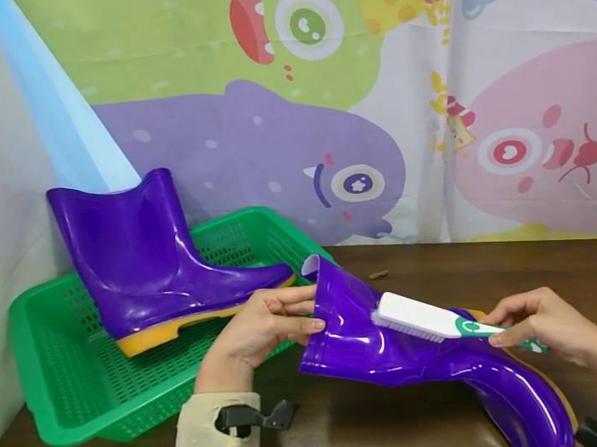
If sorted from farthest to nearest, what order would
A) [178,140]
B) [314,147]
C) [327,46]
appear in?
[178,140] > [314,147] > [327,46]

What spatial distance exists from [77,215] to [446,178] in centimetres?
53.1

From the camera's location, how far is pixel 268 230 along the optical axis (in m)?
0.70

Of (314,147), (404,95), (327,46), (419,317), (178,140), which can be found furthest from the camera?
(178,140)

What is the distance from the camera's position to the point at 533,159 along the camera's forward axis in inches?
22.46

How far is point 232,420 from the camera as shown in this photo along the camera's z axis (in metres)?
0.40

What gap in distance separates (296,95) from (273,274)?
0.914 feet

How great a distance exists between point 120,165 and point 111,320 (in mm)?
255

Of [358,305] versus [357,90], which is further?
[357,90]

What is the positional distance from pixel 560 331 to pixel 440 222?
1.215 ft

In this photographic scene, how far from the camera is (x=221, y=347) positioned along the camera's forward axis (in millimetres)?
441

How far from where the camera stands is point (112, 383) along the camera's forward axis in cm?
60.4

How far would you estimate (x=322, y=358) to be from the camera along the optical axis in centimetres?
41.5

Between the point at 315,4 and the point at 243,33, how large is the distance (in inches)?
4.13

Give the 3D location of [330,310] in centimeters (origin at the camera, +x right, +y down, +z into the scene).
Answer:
(3.4, 10.0, 44.8)

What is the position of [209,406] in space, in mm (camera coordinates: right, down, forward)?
(-77, 183, 415)

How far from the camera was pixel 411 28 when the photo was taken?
0.49 metres

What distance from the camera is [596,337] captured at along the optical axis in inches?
13.80

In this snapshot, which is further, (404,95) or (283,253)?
(283,253)

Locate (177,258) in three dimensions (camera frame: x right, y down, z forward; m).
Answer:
(-0.158, 0.052, 0.626)

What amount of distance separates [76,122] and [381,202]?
445 mm

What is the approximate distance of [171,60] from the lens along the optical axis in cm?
57.0

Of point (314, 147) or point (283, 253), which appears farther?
point (283, 253)
